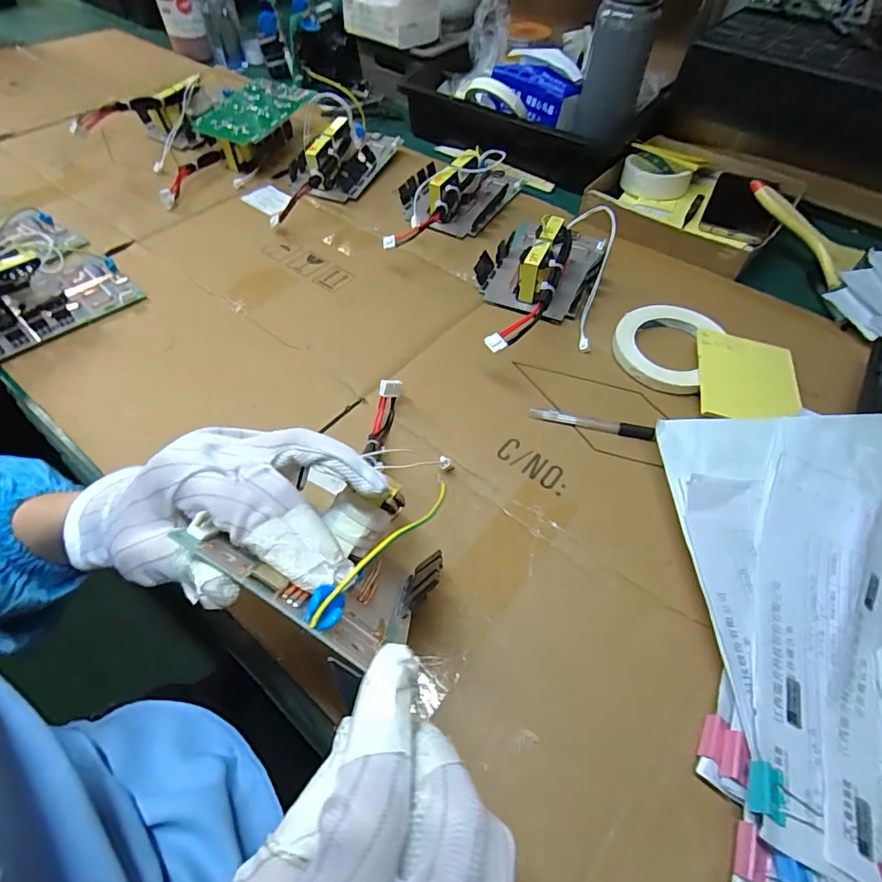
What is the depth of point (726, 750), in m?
0.28
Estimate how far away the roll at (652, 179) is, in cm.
64.8
